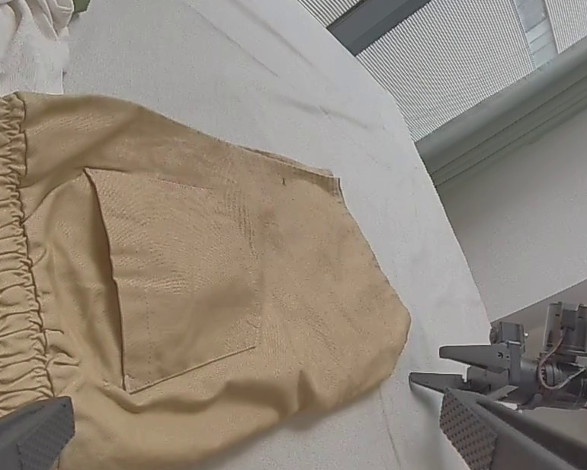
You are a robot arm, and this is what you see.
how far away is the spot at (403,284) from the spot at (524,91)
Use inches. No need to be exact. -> The distance is about 59 inches.
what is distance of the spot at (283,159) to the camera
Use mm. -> About 465 millimetres.
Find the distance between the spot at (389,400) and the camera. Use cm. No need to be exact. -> Its depth is about 43 centimetres.
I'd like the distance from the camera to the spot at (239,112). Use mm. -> About 438 millimetres from the camera.
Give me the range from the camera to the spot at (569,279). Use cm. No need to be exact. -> Somewhere near 171 centimetres.
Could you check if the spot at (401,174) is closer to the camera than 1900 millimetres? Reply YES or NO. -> YES
